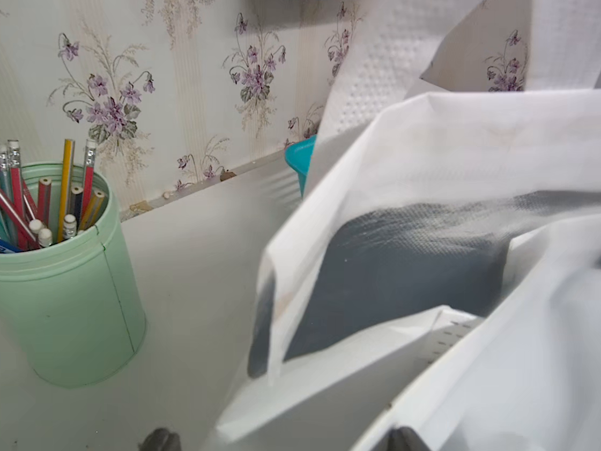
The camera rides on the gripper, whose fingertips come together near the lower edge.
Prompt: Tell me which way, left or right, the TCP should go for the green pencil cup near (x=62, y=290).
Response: Left

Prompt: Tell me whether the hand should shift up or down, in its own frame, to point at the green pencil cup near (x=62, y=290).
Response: Down

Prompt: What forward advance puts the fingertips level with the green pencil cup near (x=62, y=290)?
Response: Approx. 145 mm

